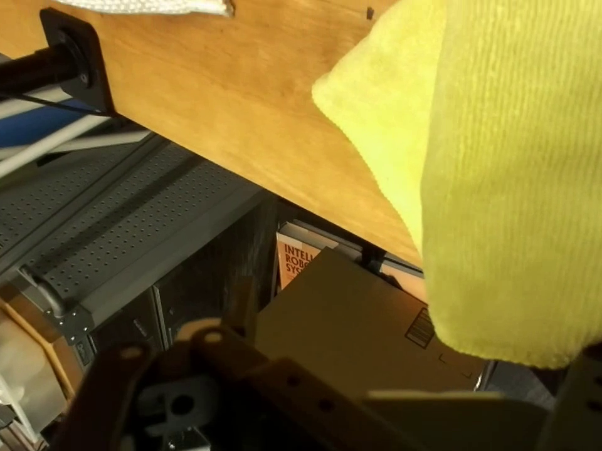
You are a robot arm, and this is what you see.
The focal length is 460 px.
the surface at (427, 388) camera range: 71 cm
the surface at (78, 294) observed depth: 99 cm
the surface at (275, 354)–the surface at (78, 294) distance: 54 cm
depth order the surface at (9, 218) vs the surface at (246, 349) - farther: the surface at (9, 218)
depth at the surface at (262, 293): 191 cm
